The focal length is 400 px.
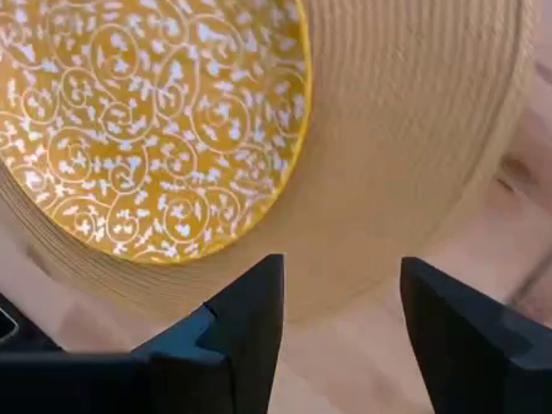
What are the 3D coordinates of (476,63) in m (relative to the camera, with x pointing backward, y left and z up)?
(-0.180, -0.095, 0.068)

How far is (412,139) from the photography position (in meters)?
0.20

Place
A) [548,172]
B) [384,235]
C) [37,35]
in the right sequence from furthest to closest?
[37,35], [384,235], [548,172]

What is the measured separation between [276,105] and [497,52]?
0.11m

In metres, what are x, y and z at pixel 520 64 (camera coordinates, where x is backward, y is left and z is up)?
(-0.174, -0.113, 0.066)

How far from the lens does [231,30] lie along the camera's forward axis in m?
0.21

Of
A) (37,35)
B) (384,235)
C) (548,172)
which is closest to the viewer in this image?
(548,172)

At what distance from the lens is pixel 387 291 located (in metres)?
0.23

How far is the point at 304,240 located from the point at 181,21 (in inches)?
5.60

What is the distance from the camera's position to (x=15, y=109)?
10.87 inches

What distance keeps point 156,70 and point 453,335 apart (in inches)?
8.74

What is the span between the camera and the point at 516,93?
0.584 ft

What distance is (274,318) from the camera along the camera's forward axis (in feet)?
0.29

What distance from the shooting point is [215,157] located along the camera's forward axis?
236 millimetres

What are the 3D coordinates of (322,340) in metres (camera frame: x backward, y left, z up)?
(-0.250, -0.030, -0.085)

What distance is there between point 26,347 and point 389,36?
0.34 meters

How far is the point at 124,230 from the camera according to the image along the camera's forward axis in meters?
0.26

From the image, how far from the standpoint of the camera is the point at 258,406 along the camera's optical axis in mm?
76

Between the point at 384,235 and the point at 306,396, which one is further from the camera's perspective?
the point at 306,396

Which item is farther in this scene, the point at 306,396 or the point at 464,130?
the point at 306,396

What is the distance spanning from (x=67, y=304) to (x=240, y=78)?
9.27 inches

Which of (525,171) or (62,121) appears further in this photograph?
(62,121)

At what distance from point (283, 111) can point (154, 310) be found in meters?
0.18
